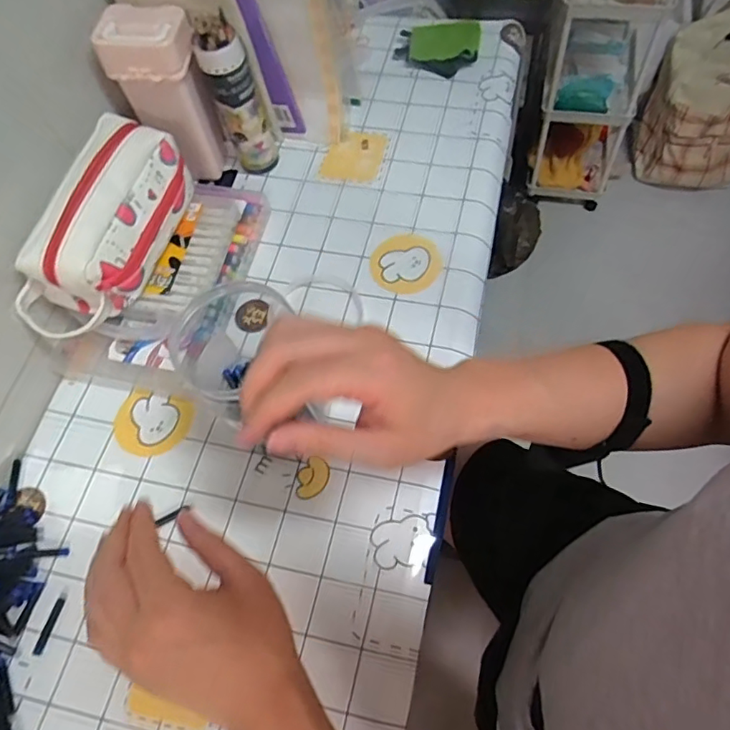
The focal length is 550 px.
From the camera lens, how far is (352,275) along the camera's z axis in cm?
62.1

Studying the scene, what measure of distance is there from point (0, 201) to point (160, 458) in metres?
0.277

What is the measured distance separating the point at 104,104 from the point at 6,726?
59.1 cm

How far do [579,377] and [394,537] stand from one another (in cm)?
21.9

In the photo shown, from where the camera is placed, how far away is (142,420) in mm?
570

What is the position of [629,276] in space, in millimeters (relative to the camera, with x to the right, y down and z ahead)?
(787, -262, 1608)

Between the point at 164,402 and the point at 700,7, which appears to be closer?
the point at 164,402

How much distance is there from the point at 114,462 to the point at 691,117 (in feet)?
5.389

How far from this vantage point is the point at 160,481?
21.21 inches

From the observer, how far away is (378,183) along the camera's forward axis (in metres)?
0.685

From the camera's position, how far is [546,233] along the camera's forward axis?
1.620 metres

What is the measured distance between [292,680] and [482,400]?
8.02 inches

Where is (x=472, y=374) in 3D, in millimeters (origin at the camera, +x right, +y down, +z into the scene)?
(72, 7, 363)

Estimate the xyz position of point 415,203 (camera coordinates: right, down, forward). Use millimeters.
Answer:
(62, -192, 670)

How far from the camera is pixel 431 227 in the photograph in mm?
650

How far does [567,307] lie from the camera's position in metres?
1.620

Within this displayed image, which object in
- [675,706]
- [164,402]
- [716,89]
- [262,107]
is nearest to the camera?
[675,706]

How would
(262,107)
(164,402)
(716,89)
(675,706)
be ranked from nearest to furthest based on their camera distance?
(675,706) < (164,402) < (262,107) < (716,89)

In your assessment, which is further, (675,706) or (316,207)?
(316,207)

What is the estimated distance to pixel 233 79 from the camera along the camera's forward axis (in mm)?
598

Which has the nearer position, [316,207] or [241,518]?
[241,518]

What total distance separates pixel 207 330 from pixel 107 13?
322mm

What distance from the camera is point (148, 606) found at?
31.1cm
